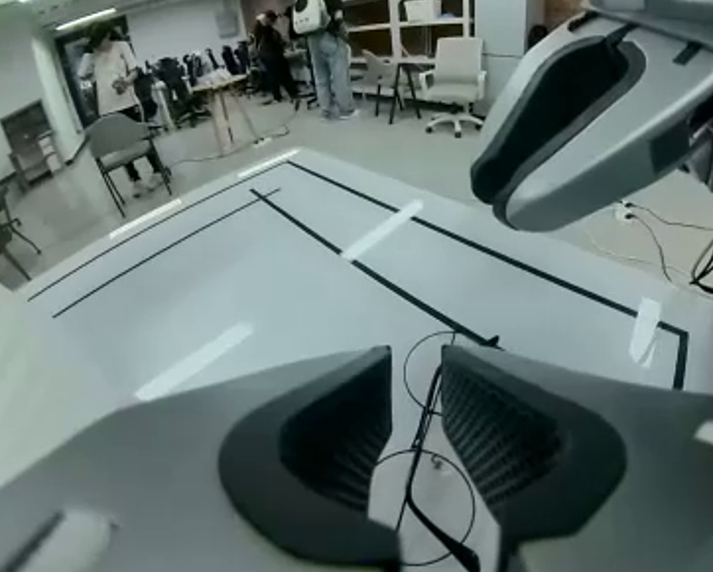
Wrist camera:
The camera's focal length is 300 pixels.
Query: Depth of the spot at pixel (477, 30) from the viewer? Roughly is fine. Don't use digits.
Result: seventy-five inches
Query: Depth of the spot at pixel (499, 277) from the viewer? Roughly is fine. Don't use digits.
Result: eight inches
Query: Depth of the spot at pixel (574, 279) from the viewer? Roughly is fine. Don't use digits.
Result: eight inches
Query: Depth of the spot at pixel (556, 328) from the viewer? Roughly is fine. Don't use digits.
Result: seven inches
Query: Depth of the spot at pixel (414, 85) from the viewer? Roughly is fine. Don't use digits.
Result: one hundred five inches
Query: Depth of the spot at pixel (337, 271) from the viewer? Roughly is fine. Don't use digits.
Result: ten inches
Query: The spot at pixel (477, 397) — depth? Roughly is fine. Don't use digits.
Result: three inches
